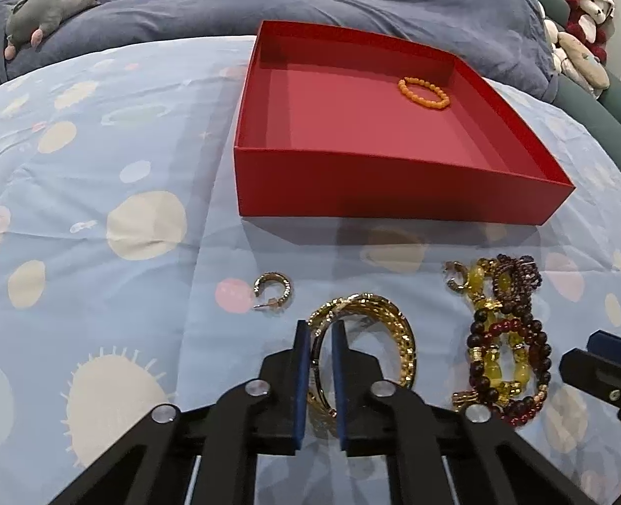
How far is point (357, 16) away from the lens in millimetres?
665

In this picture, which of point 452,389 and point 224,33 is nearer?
point 452,389

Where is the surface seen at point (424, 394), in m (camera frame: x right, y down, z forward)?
(0.054, 0.069, 0.130)

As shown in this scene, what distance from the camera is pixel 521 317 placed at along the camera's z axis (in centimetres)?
14.2

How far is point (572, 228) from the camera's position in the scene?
0.713 ft

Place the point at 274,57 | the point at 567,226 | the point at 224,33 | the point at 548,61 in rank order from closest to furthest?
1. the point at 567,226
2. the point at 274,57
3. the point at 224,33
4. the point at 548,61

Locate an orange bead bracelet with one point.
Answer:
(423, 93)

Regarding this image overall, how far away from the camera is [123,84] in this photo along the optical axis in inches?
9.77

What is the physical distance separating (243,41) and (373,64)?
0.578ft

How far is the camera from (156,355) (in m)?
0.123

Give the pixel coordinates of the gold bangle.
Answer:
(383, 334)

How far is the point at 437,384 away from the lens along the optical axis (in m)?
0.133

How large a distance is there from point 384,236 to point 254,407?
130 mm

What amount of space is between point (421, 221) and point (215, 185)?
132 millimetres

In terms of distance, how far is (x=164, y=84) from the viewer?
0.821 ft

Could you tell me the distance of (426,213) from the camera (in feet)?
0.599

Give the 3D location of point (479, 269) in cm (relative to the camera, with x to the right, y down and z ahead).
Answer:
(10.4, 1.1, 16.8)

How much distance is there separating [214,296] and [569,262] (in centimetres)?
27.1

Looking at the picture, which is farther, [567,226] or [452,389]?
[567,226]

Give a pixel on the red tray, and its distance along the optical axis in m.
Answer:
[396, 189], 0.162 m
